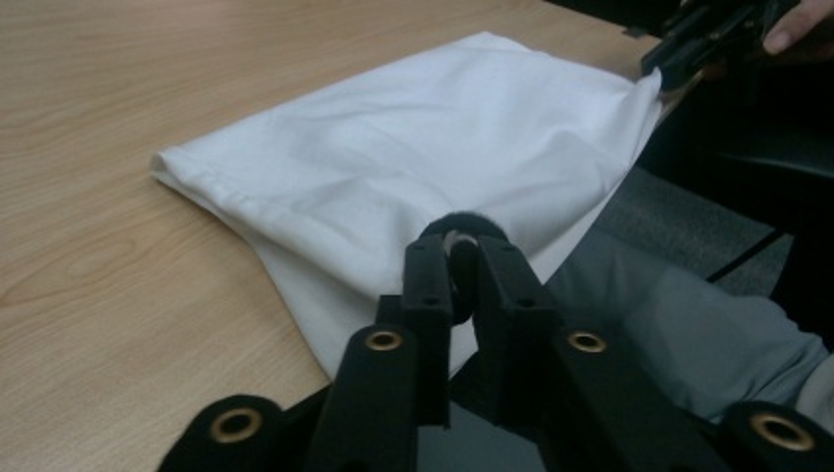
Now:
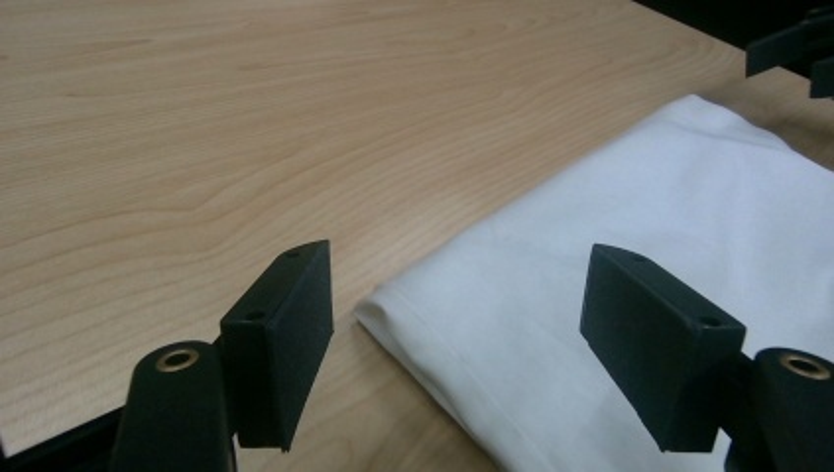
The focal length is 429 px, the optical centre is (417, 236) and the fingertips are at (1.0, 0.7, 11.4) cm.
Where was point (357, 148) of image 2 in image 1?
[178, 84]
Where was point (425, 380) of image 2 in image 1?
[192, 194]
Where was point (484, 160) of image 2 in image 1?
[293, 84]
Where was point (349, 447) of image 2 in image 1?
[132, 244]
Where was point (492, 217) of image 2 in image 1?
[273, 107]
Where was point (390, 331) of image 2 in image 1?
[168, 171]
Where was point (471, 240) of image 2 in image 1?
[250, 120]
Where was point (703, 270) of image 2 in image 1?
[450, 126]
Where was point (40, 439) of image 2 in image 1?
out of view
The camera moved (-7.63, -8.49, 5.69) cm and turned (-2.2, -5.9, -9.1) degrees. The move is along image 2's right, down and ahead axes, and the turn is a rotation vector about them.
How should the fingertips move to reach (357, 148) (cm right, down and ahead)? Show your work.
In image 1: (178, 84)
Lens distortion: small
Without the rotation = (178, 84) rotated by (2.2, 5.9, 9.1) degrees = (256, 41)
Shift in y = 41 - 148 = -107 px
Pixels from centre = 41 - 236 = -195 px
Depth = (focal length · move down - pixels from centre · move ahead) / shift = (429 · (-8.49) - (-195) · 5.69) / (-107) = (-3642.21 - (-1109.55)) / (-107) = -2532.66 / (-107) = 23.7 cm
Right of the camera = (x - centre x) · depth / focal length = (357 - 417) · 23.7 / 429 = -3.3 cm
Down from the camera = (y - centre y) · depth / focal length = (148 - 236) · 23.7 / 429 = -4.9 cm
From the fingertips = (right, down, depth) - fingertips = (-3.3, -4.9, 23.7) - (1.0, 0.7, 11.4) = (-4.3, -5.6, 12.3) cm
Between the fingers? no
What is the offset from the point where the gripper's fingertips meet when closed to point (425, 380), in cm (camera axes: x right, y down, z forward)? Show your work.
In image 1: (192, 194)
Lens distortion: small
Without the rotation = (192, 194) rotated by (2.2, 5.9, 9.1) degrees = (255, 149)
Shift in y = 149 - 380 = -231 px
Pixels from centre = 149 - 236 = -87 px
Depth = (focal length · move down - pixels from centre · move ahead) / shift = (429 · (-8.49) - (-87) · 5.69) / (-231) = (-3642.21 - (-495.03)) / (-231) = -3147.18 / (-231) = 13.6 cm
Right of the camera = (x - centre x) · depth / focal length = (425 - 417) · 13.6 / 429 = 0.3 cm
Down from the camera = (y - centre y) · depth / focal length = (380 - 236) · 13.6 / 429 = 4.6 cm
From the fingertips = (right, down, depth) - fingertips = (0.3, 4.6, 13.6) - (1.0, 0.7, 11.4) = (-0.7, 3.9, 2.2) cm
Between the fingers? no
